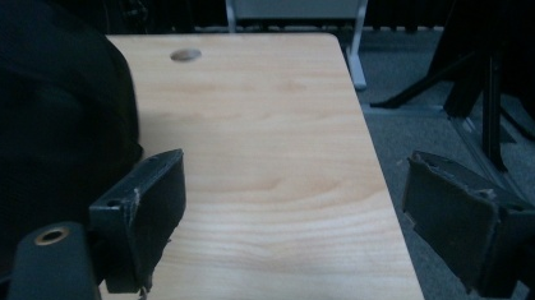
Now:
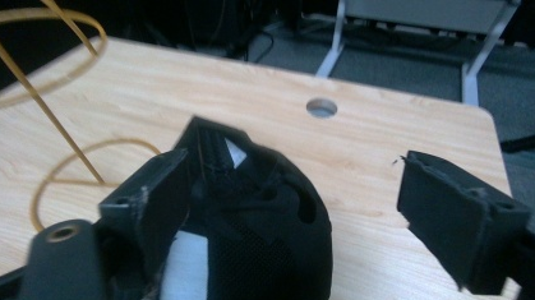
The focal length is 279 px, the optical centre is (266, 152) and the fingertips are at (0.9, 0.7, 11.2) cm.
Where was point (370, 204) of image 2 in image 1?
[229, 111]
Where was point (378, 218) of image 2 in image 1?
[236, 119]
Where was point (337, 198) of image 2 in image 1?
[197, 112]
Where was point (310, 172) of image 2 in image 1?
[171, 101]
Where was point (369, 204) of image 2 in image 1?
[228, 111]
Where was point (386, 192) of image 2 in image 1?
[245, 99]
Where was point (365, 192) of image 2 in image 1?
[225, 103]
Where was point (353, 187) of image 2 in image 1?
[213, 102]
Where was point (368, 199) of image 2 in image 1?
[227, 108]
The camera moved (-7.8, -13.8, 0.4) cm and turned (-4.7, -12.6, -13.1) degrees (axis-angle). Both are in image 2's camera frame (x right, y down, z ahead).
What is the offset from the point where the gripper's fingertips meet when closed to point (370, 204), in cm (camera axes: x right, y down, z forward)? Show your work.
In image 1: (229, 111)
Lens distortion: small
With the camera's turn undone = (229, 111) rotated by (4.7, 12.6, 13.1) degrees = (303, 87)
Disparity in y = 87 − 204 = -117 px
Pixels from centre = 87 − 152 = -65 px
Depth = (focal length × move down − pixels from centre × move ahead) / disparity = (279 × (-13.8) − (-65) × 0.4) / (-117) = (-3850.2 − (-26)) / (-117) = -3824.2 / (-117) = 32.7 cm
Right of the camera ≈ 12.3 cm
Down from the camera ≈ 6.1 cm
Offset = (right, down, depth) − fingertips = (12.3, 6.1, 32.7) − (0.9, 0.7, 11.2) = (11.4, 5.4, 21.5) cm
Between the fingers? no
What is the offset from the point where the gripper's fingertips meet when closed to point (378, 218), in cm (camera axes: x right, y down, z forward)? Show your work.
In image 1: (236, 119)
Lens distortion: small
With the camera's turn undone = (236, 119) rotated by (4.7, 12.6, 13.1) degrees = (308, 96)
Disparity in y = 96 − 218 = -122 px
Pixels from centre = 96 − 152 = -56 px
Depth = (focal length × move down − pixels from centre × move ahead) / disparity = (279 × (-13.8) − (-56) × 0.4) / (-122) = (-3850.2 − (-22.4)) / (-122) = -3827.8 / (-122) = 31.4 cm
Right of the camera = (x − centre x) × depth / focal length = (378 − 266) × 31.4 / 279 = 12.6 cm
Down from the camera = (y − centre y) × depth / focal length = (218 − 152) × 31.4 / 279 = 7.4 cm
Offset = (right, down, depth) − fingertips = (12.6, 7.4, 31.4) − (0.9, 0.7, 11.2) = (11.7, 6.7, 20.2) cm
Between the fingers? no
